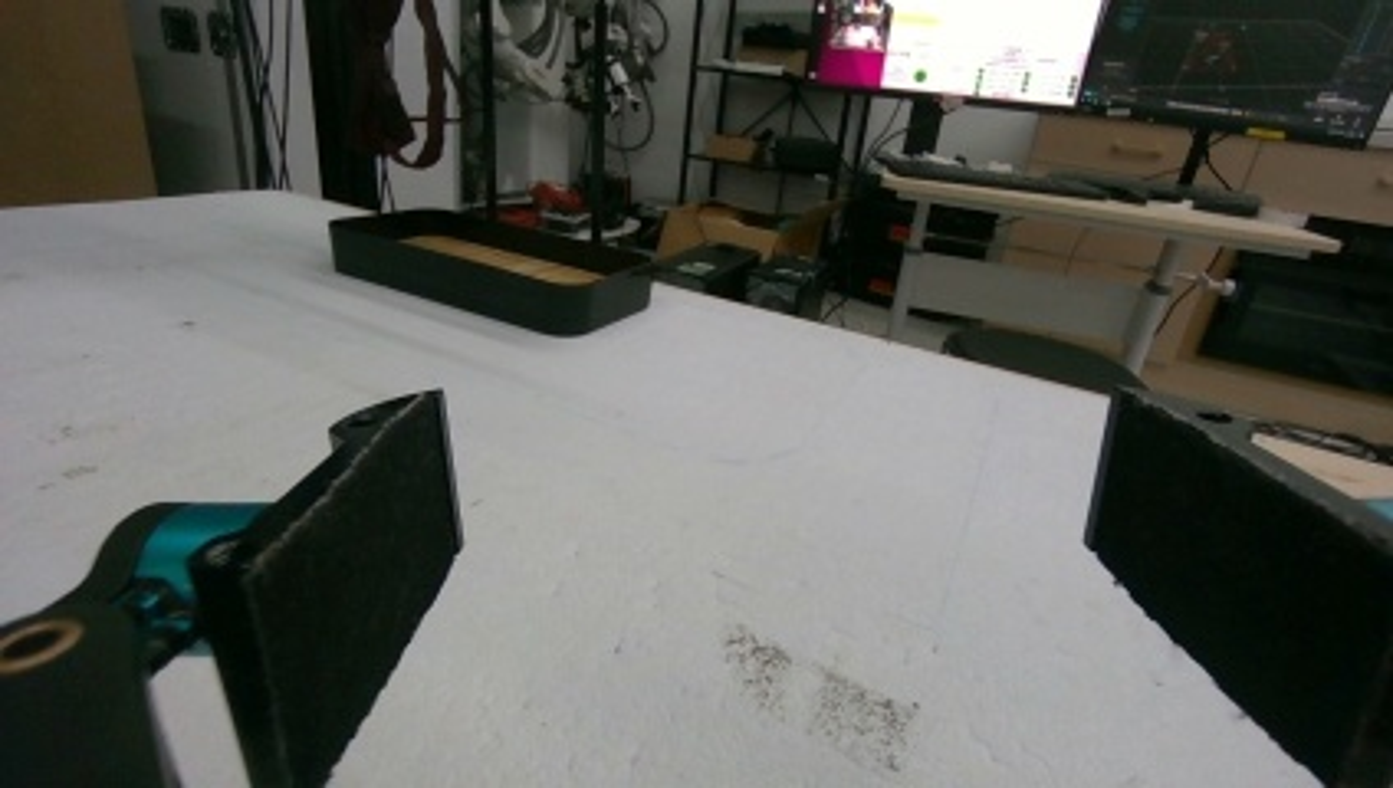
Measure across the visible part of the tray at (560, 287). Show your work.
Real size ≈ 20.3 cm
Edges: (331, 235), (645, 305)
Size in pixels = √((645 - 331)² + (305 - 235)²) = 322 px
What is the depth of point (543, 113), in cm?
299.7
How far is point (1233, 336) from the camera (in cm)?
223.1
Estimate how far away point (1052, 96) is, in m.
1.573
